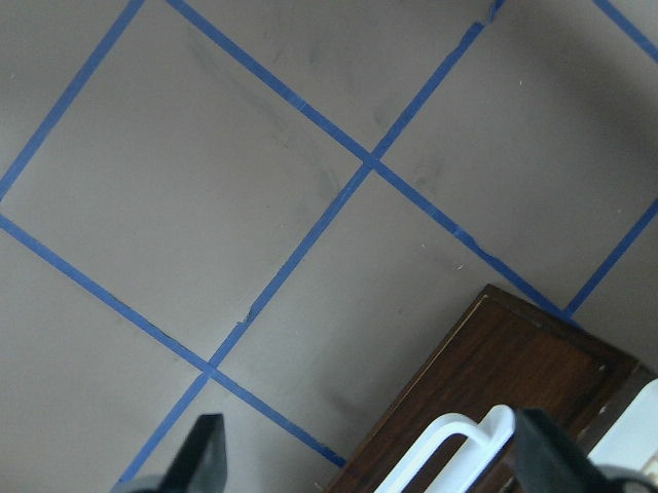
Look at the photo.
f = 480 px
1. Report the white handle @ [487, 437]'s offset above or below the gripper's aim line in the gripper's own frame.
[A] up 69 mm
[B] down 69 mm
[B]
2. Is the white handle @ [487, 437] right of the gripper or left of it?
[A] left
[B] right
[B]
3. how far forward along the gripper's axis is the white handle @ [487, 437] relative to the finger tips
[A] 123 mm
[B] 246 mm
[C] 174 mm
[A]
